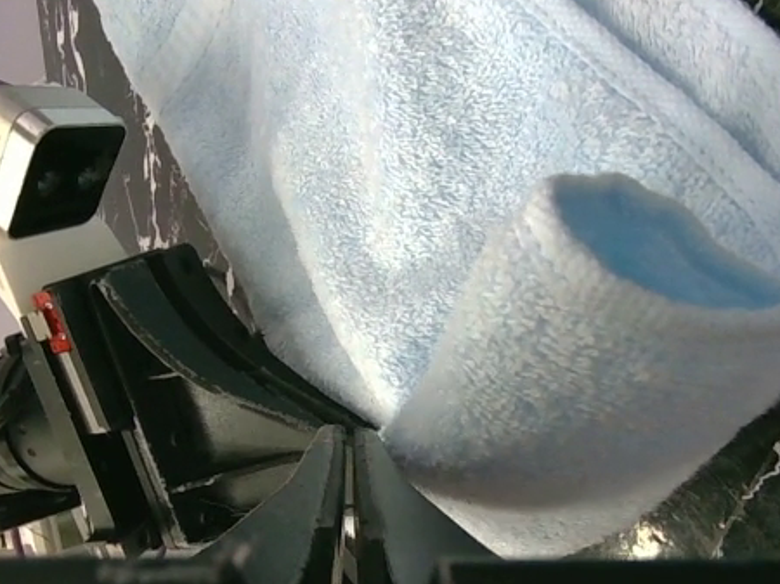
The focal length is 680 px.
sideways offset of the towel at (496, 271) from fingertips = Right: 2.3 centimeters.
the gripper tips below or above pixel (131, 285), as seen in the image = Below.
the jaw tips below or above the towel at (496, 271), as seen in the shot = Below.
